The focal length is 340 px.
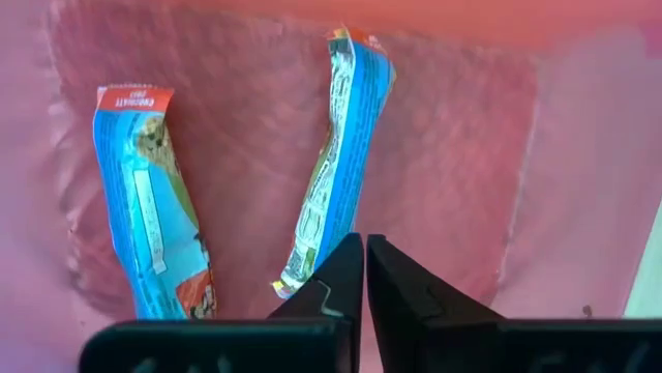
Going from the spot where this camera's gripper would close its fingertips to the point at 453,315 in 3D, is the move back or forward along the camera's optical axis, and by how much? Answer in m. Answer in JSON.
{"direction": "back", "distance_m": 0.051}

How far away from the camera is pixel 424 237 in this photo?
19.6cm

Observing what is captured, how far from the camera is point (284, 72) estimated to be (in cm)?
15.7

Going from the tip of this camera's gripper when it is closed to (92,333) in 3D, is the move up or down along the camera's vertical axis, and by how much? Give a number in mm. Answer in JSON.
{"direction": "down", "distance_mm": 54}

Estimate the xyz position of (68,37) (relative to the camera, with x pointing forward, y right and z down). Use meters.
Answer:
(0.137, -0.109, -0.063)

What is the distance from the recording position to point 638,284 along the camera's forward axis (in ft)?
0.814

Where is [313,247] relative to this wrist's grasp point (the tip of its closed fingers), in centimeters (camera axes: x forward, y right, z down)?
(3.7, -1.9, 0.6)

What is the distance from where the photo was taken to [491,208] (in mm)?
199

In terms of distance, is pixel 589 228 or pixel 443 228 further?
pixel 589 228

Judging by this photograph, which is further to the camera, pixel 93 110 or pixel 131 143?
pixel 93 110

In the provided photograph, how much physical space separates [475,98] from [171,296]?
0.178 meters

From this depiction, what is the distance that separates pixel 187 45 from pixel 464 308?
0.149 m

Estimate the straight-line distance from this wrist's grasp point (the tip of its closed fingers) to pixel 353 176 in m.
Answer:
0.040

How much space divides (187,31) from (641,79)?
0.254 m

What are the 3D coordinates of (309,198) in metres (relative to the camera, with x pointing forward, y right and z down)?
(0.147, -0.010, 0.004)

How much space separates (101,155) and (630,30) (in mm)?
274

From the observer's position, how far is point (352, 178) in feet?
0.461

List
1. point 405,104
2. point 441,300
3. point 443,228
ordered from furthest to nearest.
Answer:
point 443,228, point 405,104, point 441,300

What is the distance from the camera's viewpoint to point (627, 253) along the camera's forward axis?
23.8 centimetres

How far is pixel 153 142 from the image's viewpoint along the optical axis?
4.97 inches

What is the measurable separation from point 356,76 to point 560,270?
0.197m

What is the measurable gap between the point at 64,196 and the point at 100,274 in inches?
1.62

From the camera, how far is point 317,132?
0.551 feet

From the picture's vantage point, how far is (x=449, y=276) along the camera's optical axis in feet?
0.676

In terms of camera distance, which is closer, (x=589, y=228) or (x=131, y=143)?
(x=131, y=143)

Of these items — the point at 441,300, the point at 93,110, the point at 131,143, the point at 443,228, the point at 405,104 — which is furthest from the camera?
the point at 443,228

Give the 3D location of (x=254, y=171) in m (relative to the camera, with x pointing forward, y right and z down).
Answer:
(0.166, -0.039, -0.009)
